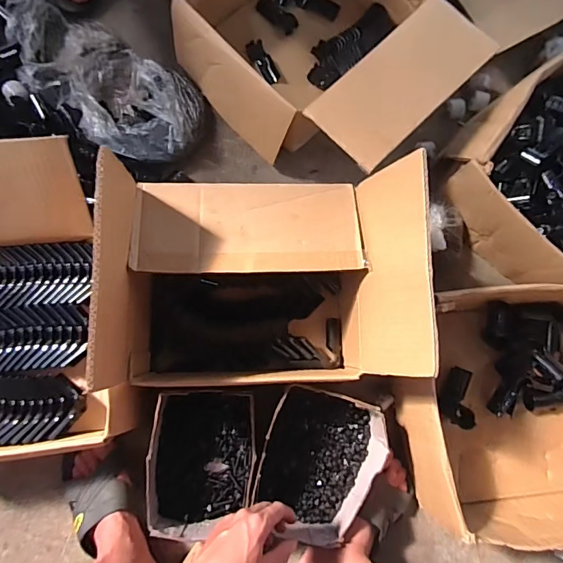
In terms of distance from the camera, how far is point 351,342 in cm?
64.9

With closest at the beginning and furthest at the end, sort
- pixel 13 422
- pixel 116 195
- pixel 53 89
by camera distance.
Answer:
pixel 116 195
pixel 13 422
pixel 53 89

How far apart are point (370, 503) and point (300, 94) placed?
67.7 centimetres

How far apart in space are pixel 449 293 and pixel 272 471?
373 millimetres

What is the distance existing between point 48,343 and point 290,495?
1.354 ft

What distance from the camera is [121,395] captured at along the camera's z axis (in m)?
0.563

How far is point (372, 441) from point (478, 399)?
0.195m

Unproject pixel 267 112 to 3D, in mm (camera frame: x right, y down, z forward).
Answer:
(-22, -264, 674)

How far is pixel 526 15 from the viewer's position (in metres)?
0.730

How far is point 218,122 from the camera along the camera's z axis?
765 millimetres

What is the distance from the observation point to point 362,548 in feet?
1.949

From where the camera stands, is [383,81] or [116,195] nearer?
[116,195]

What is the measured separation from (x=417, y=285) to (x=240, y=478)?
416mm

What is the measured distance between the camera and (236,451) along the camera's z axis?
2.222 ft

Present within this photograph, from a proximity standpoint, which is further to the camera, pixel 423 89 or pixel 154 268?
pixel 423 89

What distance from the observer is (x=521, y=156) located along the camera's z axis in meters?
0.676

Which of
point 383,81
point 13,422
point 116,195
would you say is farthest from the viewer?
point 383,81

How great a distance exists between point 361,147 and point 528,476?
58.3 cm

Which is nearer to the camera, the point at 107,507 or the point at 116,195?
the point at 116,195

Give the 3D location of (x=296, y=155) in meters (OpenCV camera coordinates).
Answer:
(0.027, -0.222, 0.761)

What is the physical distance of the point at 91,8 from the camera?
793 mm

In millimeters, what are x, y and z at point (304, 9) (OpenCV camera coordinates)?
(43, -507, 805)

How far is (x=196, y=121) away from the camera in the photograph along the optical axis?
73.9 centimetres
